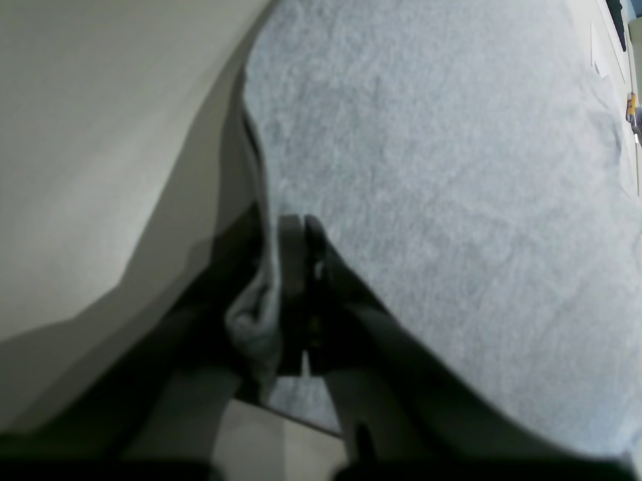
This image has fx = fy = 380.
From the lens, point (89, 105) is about 3.4 inches away.
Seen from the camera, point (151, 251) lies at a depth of 3.7 inches.
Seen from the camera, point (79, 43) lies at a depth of 3.4 inches.
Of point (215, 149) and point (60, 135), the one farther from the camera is point (215, 149).
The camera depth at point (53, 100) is 3.2 inches.
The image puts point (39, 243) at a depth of 3.0 inches.
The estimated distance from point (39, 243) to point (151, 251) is 1.0 inches.
